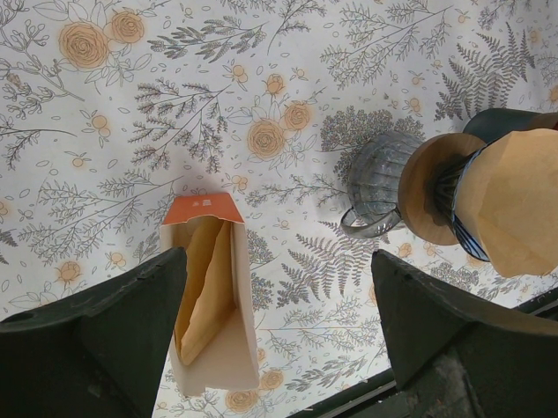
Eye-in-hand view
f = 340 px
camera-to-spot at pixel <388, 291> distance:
12 centimetres.
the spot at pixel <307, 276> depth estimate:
40 centimetres.
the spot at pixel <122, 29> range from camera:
31 centimetres.
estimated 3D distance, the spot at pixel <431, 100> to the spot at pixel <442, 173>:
15 centimetres.
